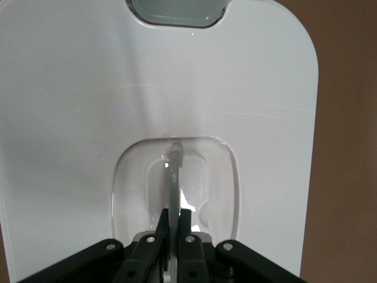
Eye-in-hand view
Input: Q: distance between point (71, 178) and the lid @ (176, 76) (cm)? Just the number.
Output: 11
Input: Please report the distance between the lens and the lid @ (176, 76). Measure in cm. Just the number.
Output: 17
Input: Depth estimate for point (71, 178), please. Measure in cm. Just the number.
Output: 16
